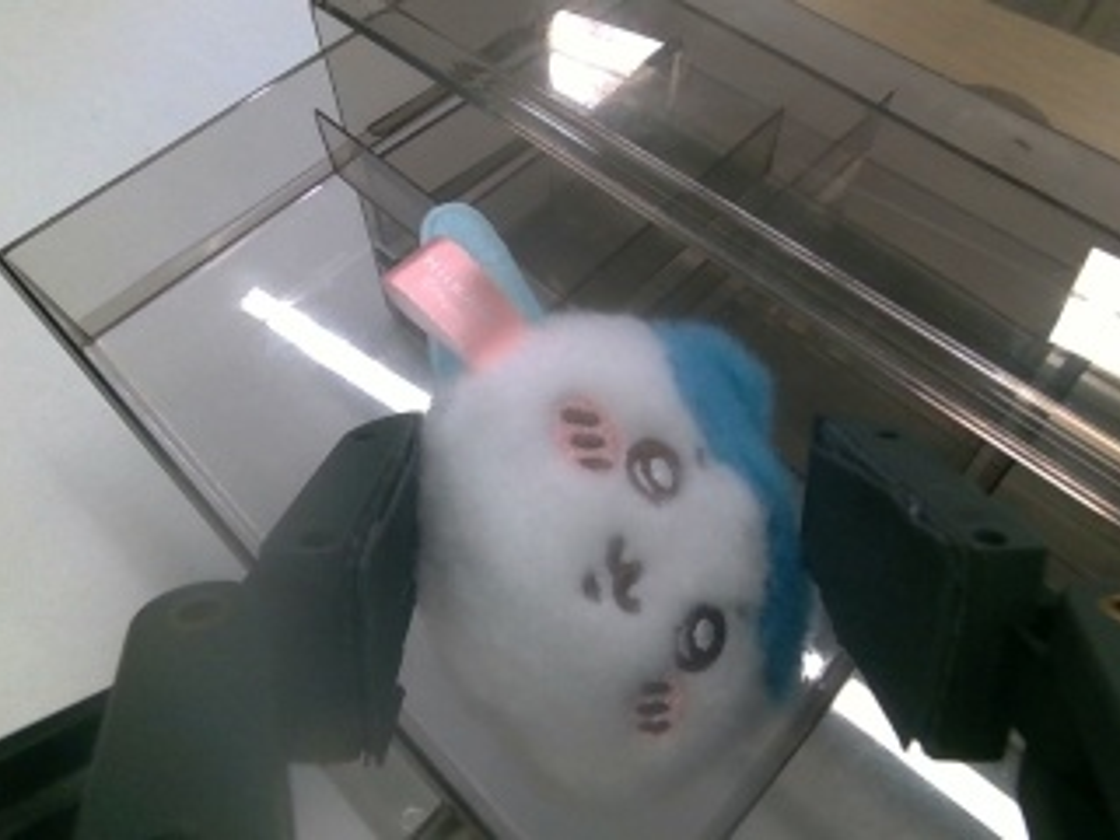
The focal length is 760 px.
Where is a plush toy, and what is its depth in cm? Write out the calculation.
Position in the image: (617, 596)
Edges: (421, 512), (787, 477)
Size in the image = √((787 − 421)² + (512 − 477)²) = 368 px
Real size ≈ 4.6 cm
Depth = focal length × real size ÷ size in the image = 760 × 4.6 ÷ 368 = 9.5 cm
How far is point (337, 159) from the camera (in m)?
0.171
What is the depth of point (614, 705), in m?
0.086
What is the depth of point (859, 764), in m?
0.174
